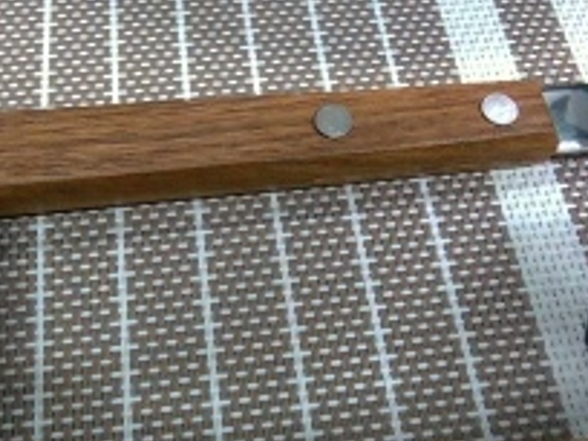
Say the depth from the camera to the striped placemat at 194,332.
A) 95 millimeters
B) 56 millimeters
A
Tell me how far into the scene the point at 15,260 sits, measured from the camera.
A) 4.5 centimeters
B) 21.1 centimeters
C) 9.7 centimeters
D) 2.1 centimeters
C
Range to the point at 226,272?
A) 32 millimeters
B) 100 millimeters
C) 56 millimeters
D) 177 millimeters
B
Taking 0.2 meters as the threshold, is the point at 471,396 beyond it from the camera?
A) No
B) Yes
A
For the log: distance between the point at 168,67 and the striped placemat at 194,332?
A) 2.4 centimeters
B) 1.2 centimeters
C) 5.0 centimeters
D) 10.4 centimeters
C
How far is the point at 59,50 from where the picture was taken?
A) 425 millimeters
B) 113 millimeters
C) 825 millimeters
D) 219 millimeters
B
